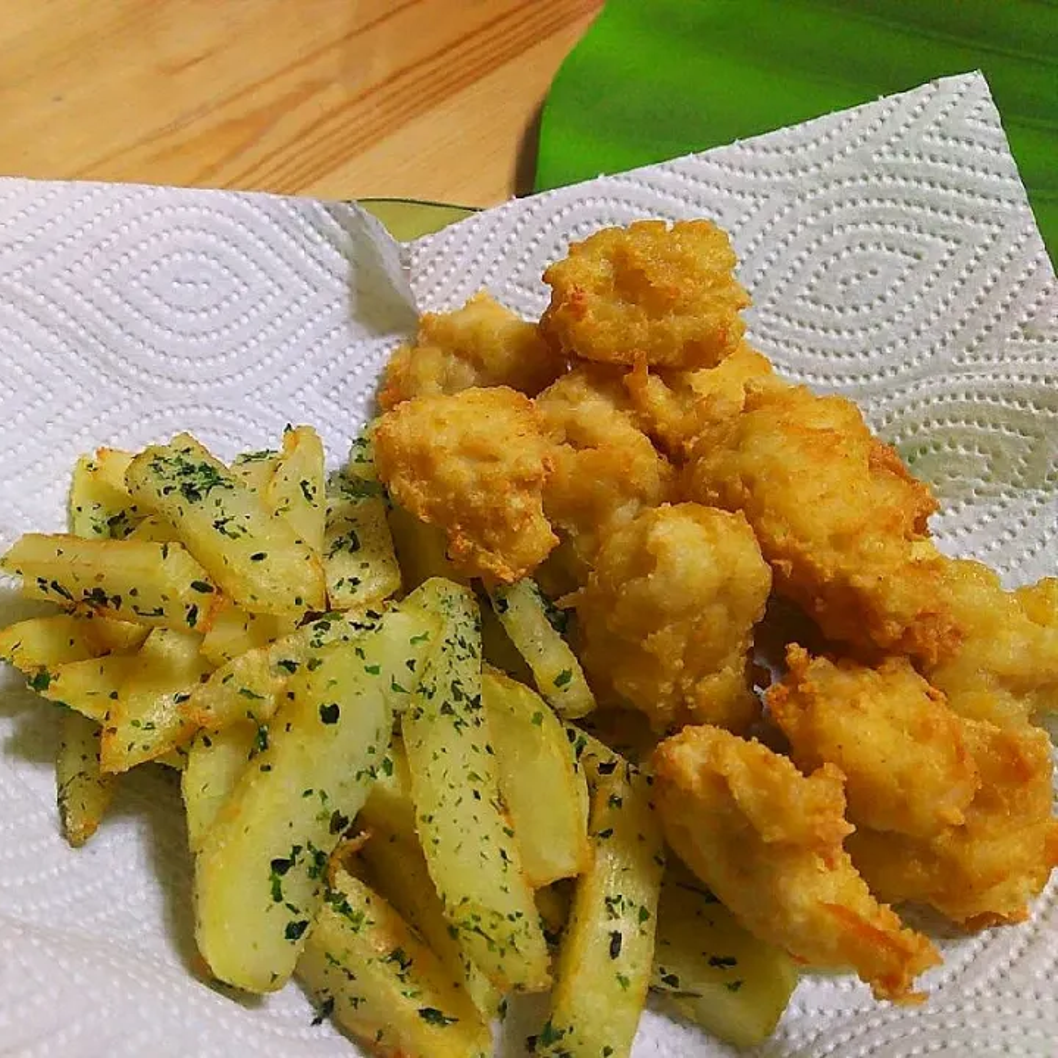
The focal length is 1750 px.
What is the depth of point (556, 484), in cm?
33.1
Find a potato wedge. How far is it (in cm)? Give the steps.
Pixel: (469, 803)
Endpoints: (428, 582), (504, 988)
Apparent size = √((504 − 428)² + (988 − 582)²) = 413 px
Actual size ≈ 6.7 cm
Depth = focal length × actual size ÷ apparent size = 1750 × 6.7 ÷ 413 = 28.4 cm
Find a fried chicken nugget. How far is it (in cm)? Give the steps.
Pixel: (832, 519)
Endpoints: (741, 413), (949, 654)
Apparent size = √((949 − 741)² + (654 − 413)²) = 318 px
Actual size ≈ 5.7 cm
Depth = focal length × actual size ÷ apparent size = 1750 × 5.7 ÷ 318 = 31.4 cm
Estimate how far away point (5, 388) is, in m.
0.356
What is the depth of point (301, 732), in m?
0.286
